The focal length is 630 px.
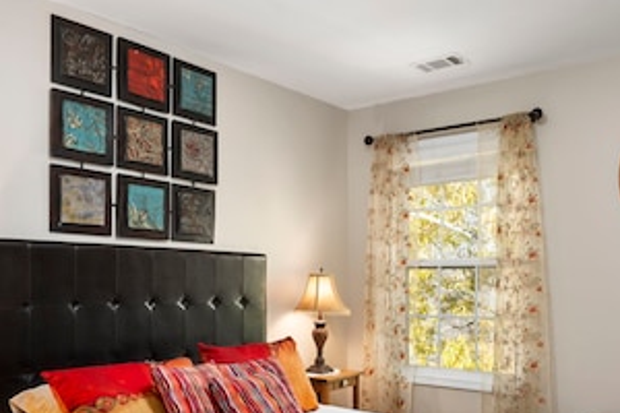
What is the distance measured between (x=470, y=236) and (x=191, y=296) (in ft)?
6.14

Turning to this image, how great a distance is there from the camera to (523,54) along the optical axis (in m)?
3.66

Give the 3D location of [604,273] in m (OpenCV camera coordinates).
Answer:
(1.71, 0.40, 3.58)

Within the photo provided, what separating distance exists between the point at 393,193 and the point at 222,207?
4.23ft

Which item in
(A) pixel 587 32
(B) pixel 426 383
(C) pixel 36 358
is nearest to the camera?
(C) pixel 36 358

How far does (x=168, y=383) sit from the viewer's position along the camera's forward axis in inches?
96.8

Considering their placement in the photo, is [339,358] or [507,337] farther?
[339,358]

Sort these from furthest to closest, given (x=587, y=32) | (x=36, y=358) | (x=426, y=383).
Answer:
(x=426, y=383) → (x=587, y=32) → (x=36, y=358)

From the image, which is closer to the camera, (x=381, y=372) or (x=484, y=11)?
(x=484, y=11)

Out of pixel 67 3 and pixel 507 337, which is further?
pixel 507 337

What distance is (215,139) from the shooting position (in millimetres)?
3729

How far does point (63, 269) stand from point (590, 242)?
2.86 m

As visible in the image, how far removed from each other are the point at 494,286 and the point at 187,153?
2065mm

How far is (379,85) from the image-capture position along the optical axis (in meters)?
4.25

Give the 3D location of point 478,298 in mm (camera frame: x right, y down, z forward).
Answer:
(1098, 608, 4023)

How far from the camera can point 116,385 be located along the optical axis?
2490 millimetres

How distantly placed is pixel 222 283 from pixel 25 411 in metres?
1.30

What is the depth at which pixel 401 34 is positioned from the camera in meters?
3.39

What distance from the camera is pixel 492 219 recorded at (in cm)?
402

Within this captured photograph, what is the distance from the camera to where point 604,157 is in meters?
3.64

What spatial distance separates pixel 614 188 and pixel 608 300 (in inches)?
25.2

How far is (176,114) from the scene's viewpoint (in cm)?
352

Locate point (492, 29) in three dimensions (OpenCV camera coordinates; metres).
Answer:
(0.95, -0.89, 3.33)
